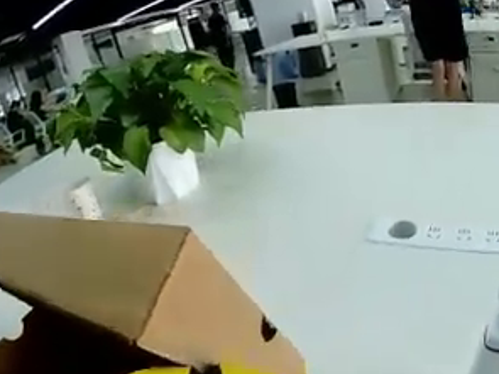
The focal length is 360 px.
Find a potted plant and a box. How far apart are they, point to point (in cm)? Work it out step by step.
Potted plant: pixel (148, 110), depth ≈ 61.3 cm
Box: pixel (129, 297), depth ≈ 9.8 cm
Difference across the image ≈ 19.5 cm
Depth difference = 61.3 − 9.8 = 51.5 cm
Distance = √(difference across the image² + depth difference²) = √(19.5² + 51.5²) = 55.1 cm
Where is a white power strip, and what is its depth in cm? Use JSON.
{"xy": [388, 232], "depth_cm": 43.3}
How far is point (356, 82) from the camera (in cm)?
287.7
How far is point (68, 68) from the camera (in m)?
5.679
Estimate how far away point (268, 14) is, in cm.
500.4
